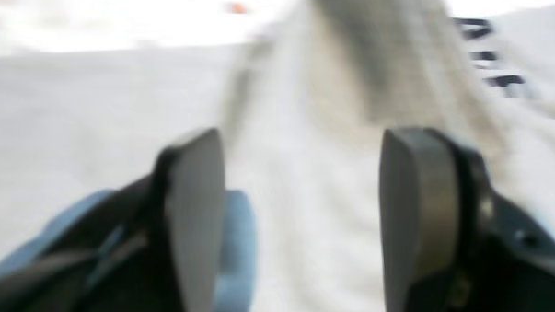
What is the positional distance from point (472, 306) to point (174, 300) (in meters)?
0.054

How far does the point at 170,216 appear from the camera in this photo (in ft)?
0.291

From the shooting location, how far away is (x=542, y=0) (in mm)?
325

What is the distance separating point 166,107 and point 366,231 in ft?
0.326

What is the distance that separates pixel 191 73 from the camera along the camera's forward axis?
22.3cm

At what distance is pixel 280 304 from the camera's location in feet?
0.620

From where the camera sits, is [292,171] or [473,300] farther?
[292,171]

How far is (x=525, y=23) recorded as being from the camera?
0.309 m

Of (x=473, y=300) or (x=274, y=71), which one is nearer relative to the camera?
(x=473, y=300)

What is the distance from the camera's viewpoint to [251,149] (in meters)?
0.215

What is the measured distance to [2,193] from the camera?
18.0 cm

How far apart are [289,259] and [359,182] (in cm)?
5.1

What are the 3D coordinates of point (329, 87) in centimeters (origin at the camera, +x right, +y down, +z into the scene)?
(2.6, -3.2, 24.4)

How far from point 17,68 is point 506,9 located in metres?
0.270

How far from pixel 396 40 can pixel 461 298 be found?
0.659 ft

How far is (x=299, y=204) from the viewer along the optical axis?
0.211m

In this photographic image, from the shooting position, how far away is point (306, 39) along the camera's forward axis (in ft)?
0.827

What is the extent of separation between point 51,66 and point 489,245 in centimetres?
18.2

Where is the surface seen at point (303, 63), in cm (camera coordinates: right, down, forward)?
(1.3, -4.4, 24.5)

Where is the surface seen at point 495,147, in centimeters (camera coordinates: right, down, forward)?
(11.3, -0.4, 25.2)

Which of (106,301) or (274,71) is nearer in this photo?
(106,301)
